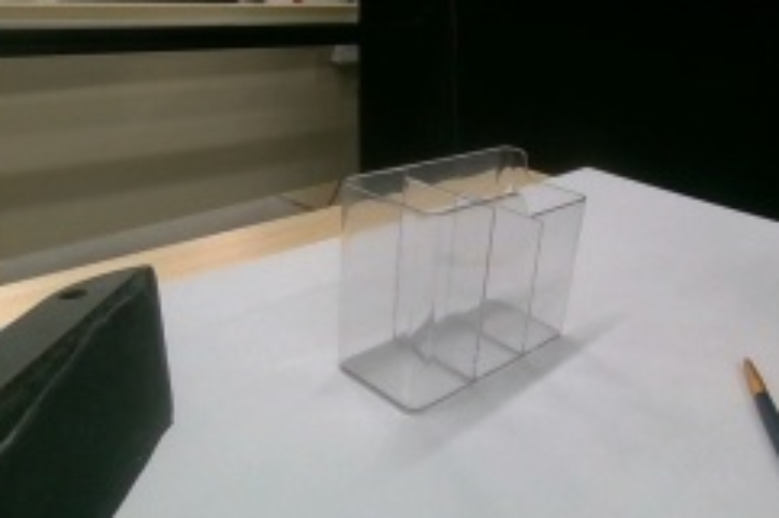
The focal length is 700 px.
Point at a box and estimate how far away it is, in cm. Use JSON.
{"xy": [455, 271], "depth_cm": 31.3}
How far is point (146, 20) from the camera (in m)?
1.25
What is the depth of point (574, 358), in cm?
38.8
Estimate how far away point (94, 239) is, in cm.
152.9
